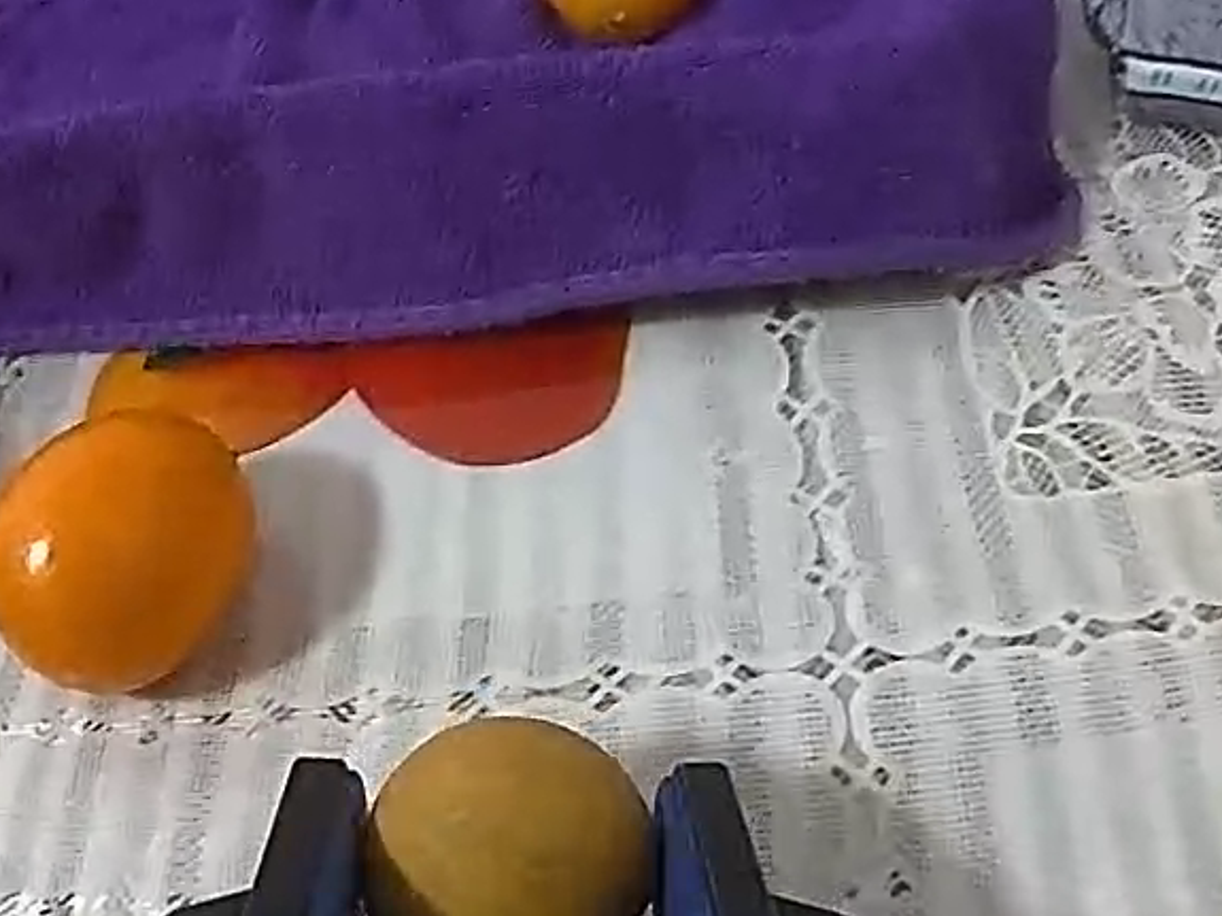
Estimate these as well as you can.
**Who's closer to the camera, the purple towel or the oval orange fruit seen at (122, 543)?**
The oval orange fruit

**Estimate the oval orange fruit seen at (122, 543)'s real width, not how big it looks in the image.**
0.036 m

